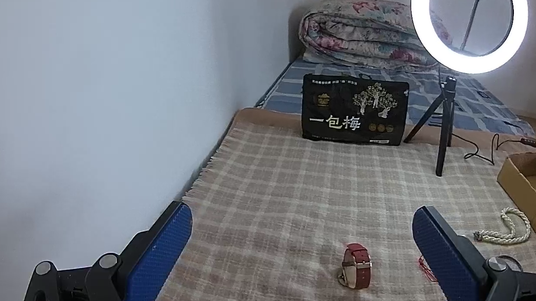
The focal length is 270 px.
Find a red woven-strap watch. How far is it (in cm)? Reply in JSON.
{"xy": [355, 275], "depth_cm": 26.9}
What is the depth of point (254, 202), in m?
0.421
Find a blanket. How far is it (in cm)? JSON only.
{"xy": [374, 33], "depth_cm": 114.1}
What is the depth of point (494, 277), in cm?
5.5
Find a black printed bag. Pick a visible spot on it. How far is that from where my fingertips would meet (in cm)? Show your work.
Where the fingertips would meet: at (299, 199), depth ≈ 13.1 cm
Black printed bag: at (342, 107), depth ≈ 57.1 cm
Ahead = object depth − fingertip depth = 57.1 − 13.1 = 44.0 cm
Right of the fingertips ≈ 9.3 cm
Down from the fingertips ≈ -8.3 cm
Total distance = √(ahead² + right² + down²) = √(44.0² + 9.3² + (-8.3)²) = 45.7 cm
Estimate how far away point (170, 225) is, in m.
0.088
